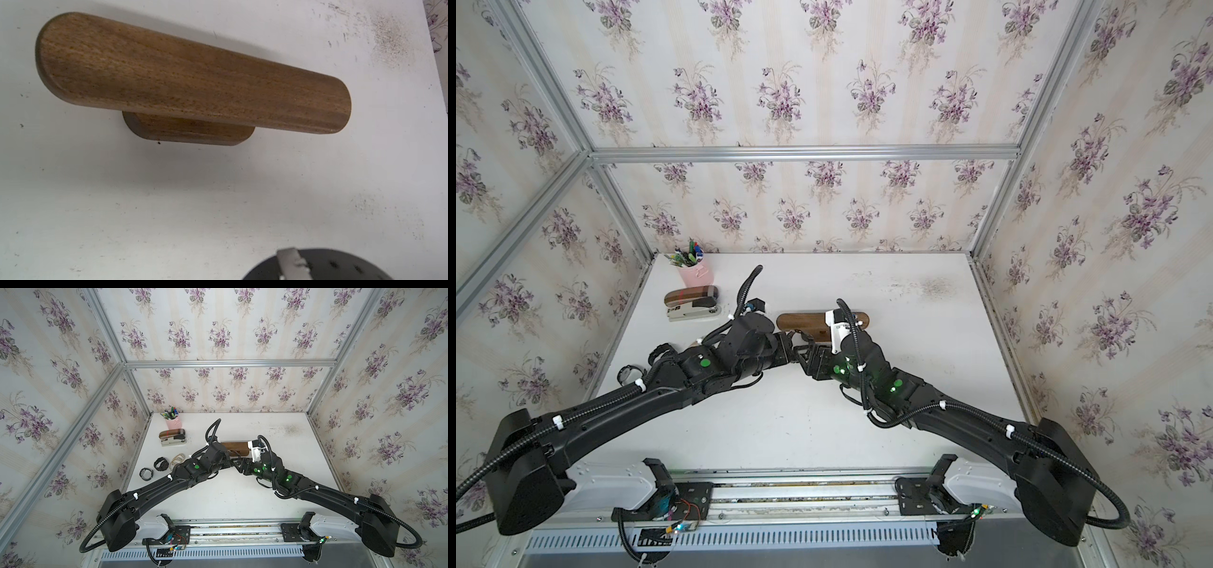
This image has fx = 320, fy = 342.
1. which one is more distant the surface at 128,106 or the surface at 100,136
Format: JSON
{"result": "surface at 100,136"}
2. Quick one: depth of the surface at 78,122, in centimetres? Format: JSON
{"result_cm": 25.5}
3. How far off is the surface at 314,107 from whoever took this picture, in centimetres? Format: JSON
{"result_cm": 27.4}
4. Depth reading at the surface at 413,68, in centimetres? Format: JSON
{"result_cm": 55.4}
5. Tell me the distance between the surface at 314,107 and the surface at 100,136. Measure in centimetres. Format: JSON
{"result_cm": 18.1}
6. Compared with the surface at 413,38, is the surface at 378,201 farther from the camera? Format: JSON
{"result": false}
